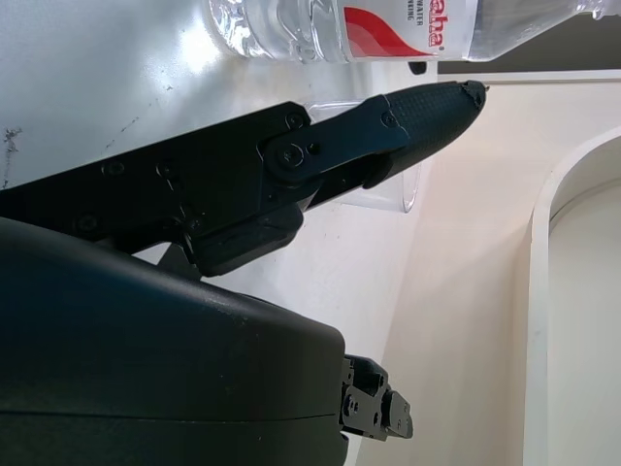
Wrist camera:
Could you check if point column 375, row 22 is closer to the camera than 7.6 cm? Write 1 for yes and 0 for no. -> 0
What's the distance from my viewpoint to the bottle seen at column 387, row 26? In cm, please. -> 14.2
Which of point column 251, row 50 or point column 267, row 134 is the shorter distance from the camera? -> point column 267, row 134
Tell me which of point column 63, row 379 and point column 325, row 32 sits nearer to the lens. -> point column 63, row 379
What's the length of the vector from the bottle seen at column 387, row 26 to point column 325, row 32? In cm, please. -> 2.4
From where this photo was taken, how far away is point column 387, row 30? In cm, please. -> 14.3
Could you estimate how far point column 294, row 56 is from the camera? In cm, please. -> 16.2
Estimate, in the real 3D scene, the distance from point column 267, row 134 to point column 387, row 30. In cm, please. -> 8.9
